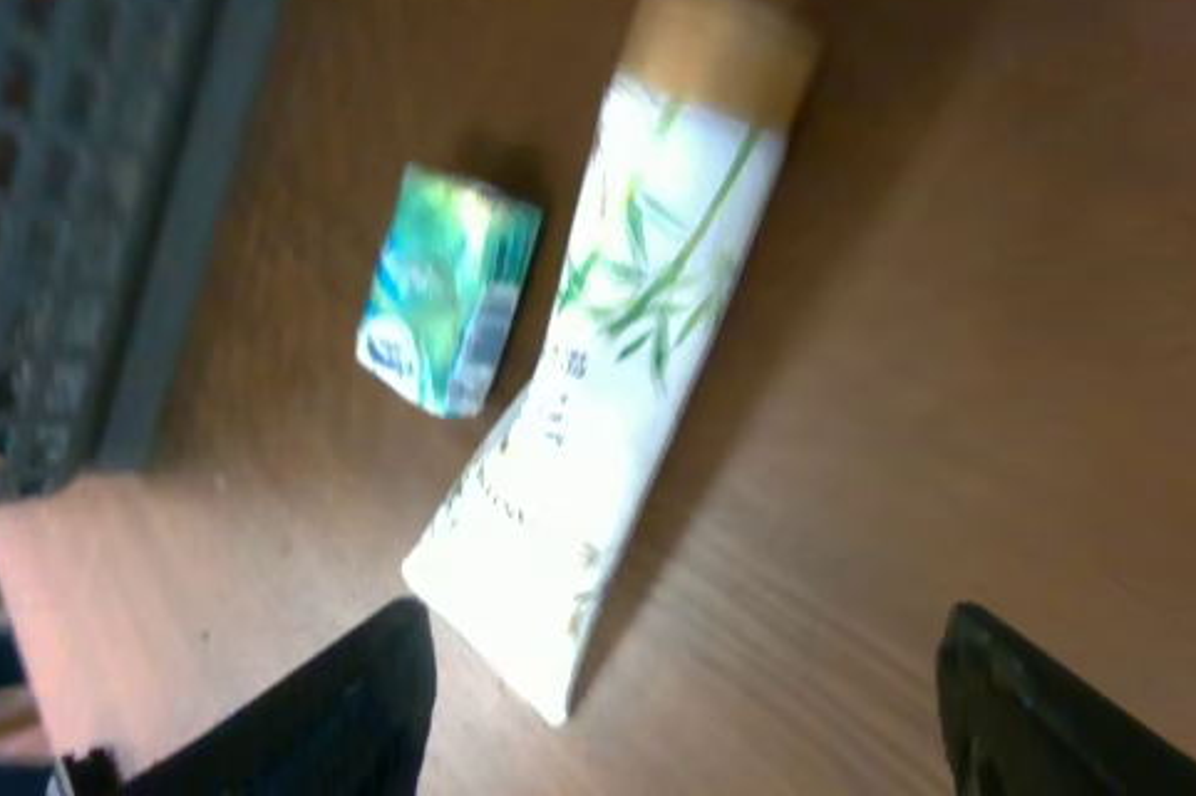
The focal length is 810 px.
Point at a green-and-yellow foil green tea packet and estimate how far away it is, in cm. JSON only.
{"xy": [460, 239], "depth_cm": 27.2}
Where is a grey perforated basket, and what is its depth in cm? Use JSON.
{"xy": [85, 11], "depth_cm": 36.4}
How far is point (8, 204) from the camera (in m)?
0.367
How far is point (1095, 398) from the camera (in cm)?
17.6
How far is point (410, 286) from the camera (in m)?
0.280
